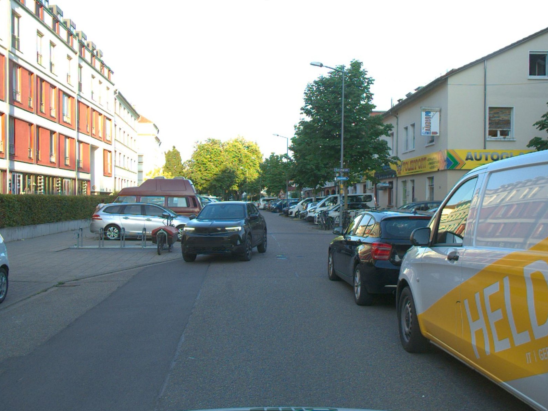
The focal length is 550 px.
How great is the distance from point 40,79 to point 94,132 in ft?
50.4

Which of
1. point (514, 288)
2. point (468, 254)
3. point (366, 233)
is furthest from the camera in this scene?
point (366, 233)

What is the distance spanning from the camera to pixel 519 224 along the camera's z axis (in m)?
3.80

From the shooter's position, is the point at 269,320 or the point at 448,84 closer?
the point at 269,320

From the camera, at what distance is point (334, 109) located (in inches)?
1273

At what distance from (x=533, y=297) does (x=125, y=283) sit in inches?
349

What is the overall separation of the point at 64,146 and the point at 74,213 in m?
21.3

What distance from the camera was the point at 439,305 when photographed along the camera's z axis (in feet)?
16.7

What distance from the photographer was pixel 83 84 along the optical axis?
2057 inches

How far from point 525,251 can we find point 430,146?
100.0ft

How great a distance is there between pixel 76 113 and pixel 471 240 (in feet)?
165

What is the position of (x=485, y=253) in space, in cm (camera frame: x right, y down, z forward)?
(158, 34, 418)

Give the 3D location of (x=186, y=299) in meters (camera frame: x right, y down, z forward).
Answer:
(-1.44, 1.46, 9.03)

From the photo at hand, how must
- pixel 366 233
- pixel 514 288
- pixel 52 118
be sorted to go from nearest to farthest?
pixel 514 288 < pixel 366 233 < pixel 52 118

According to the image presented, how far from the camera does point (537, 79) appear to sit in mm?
30241

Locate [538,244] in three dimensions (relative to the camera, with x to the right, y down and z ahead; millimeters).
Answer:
(1663, 230, 3507)

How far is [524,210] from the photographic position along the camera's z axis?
3.76m

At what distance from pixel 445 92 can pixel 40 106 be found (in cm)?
2913

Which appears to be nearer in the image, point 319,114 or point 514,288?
point 514,288

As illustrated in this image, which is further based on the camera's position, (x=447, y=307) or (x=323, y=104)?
(x=323, y=104)

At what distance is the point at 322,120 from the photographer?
34069mm

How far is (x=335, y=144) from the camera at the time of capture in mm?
32069

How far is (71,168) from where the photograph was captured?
4879 cm
